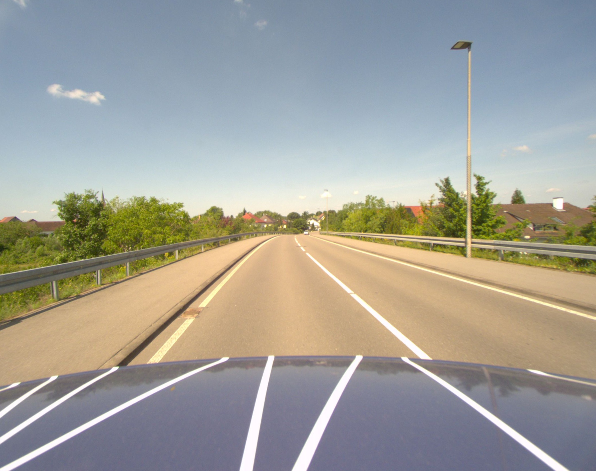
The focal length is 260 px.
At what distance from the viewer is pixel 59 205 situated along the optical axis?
12.3m

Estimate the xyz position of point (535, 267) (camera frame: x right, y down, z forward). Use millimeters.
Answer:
(7148, 958, 8785)

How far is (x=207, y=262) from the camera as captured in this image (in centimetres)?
1111

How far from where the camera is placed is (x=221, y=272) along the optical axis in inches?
350

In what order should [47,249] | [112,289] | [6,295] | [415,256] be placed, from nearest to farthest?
[6,295]
[112,289]
[415,256]
[47,249]

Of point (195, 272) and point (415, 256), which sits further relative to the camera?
point (415, 256)

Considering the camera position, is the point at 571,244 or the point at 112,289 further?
the point at 571,244

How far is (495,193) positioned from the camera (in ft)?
45.8

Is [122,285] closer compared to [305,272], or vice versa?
[122,285]

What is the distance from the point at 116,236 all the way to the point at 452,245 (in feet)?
52.8

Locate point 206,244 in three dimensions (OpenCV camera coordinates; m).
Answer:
(-5.69, 0.55, 15.45)

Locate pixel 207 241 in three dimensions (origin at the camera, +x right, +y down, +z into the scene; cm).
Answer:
(-572, 39, 1575)

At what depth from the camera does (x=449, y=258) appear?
11.4 m

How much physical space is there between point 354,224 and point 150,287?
26443 mm

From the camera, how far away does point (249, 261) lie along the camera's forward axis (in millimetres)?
12111

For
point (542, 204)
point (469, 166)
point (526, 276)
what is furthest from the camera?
point (542, 204)

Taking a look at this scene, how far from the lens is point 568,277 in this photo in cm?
735

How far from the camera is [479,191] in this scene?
1311 centimetres

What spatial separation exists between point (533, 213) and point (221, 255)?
36.8 metres

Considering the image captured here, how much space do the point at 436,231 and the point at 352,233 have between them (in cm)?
1447

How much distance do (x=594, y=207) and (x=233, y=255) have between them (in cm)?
1460

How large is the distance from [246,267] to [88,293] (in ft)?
18.1

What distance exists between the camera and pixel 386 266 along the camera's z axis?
33.6 ft
